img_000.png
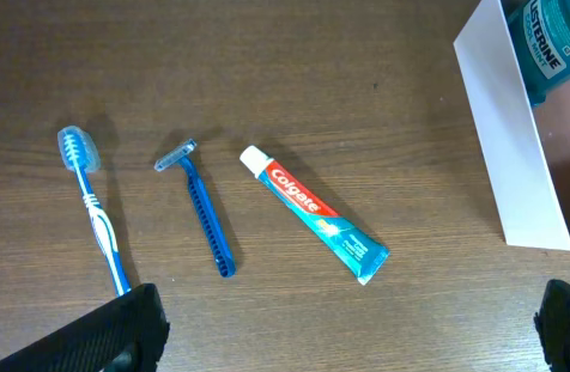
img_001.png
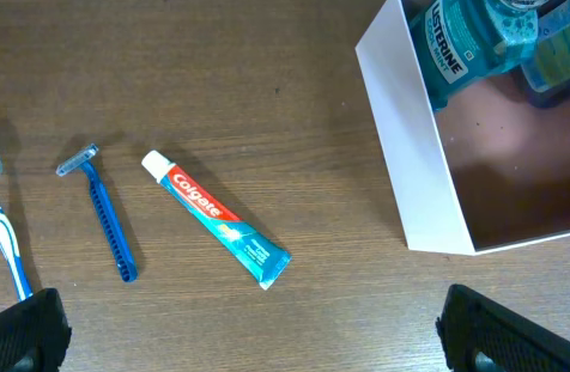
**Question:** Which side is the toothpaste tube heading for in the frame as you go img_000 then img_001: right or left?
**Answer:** left

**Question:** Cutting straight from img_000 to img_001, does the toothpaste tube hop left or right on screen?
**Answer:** left

